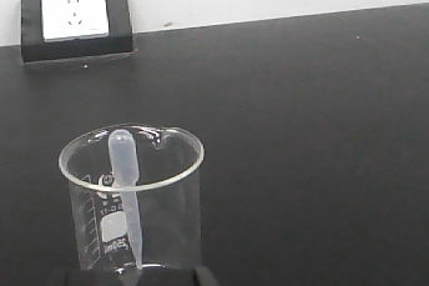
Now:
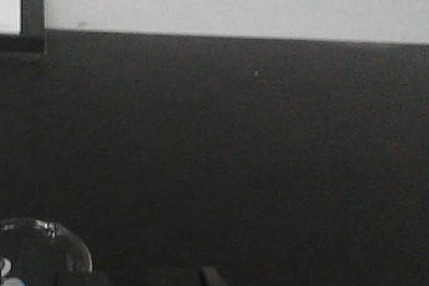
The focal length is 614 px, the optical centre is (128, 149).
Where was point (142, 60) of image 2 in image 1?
[234, 43]
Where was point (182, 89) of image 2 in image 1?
[280, 59]
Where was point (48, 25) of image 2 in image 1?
[135, 27]
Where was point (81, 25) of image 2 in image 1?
[168, 25]
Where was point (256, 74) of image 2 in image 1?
[358, 38]
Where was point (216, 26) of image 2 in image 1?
[307, 6]
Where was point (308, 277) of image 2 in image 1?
out of view
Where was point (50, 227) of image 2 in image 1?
[155, 134]
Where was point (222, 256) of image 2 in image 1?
[350, 183]
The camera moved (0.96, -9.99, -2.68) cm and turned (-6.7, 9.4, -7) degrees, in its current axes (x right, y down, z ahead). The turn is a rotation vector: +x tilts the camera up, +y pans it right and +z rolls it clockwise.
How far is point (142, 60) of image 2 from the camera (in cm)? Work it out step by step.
In image 1: (234, 43)
Lens distortion: small
Without the rotation = (234, 43) rotated by (6.7, -9.4, 7) degrees = (150, -23)
Parallax in y = -23 - 60 = -83 px
Pixels from centre = -23 - 149 = -172 px
Depth = (focal length × move down - pixels from centre × move ahead) / parallax = (614 × (-9.99) - (-172) × (-2.68)) / (-83) = (-6133.86 - 460.96) / (-83) = -6594.82 / (-83) = 79.5 cm
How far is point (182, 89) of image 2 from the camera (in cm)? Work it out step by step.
In image 1: (280, 59)
Lens distortion: small
Without the rotation = (280, 59) rotated by (6.7, -9.4, 7) degrees = (193, 1)
Parallax in y = 1 - 89 = -88 px
Pixels from centre = 1 - 149 = -148 px
Depth = (focal length × move down - pixels from centre × move ahead) / parallax = (614 × (-9.99) - (-148) × (-2.68)) / (-88) = (-6133.86 - 396.64) / (-88) = -6530.5 / (-88) = 74.2 cm
